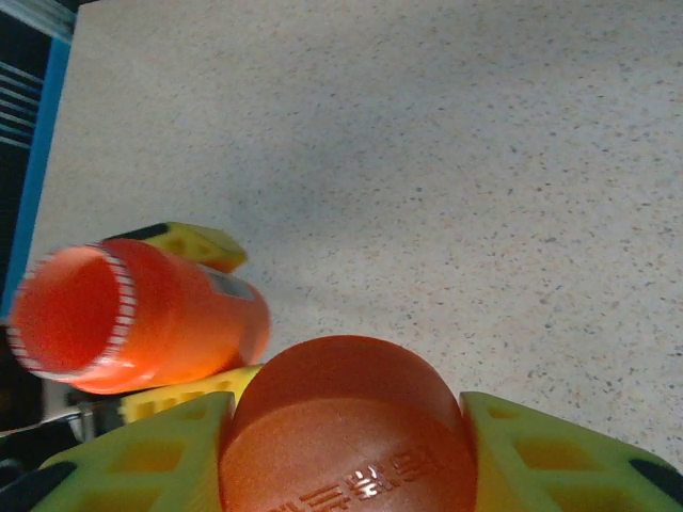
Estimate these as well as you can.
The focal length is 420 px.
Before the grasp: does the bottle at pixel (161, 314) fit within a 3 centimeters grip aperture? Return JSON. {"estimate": false}
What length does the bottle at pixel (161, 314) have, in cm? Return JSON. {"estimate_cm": 10.2}
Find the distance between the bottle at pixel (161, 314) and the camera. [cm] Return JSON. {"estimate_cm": 13.5}
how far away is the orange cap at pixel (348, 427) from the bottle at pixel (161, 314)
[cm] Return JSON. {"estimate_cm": 8.6}
